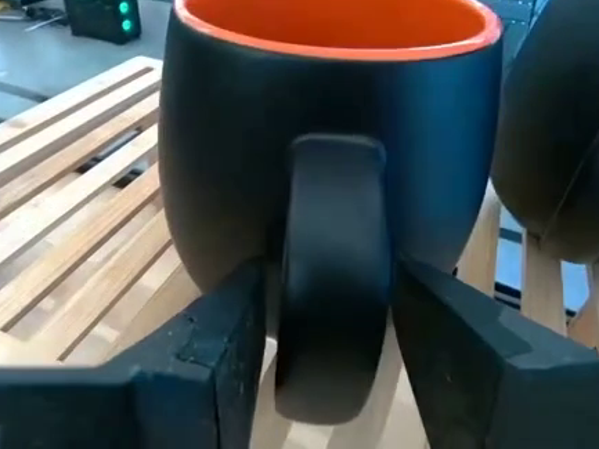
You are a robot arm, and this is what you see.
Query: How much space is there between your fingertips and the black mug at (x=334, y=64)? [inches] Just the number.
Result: 2.0
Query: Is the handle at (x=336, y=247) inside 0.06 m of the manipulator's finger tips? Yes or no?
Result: Yes.
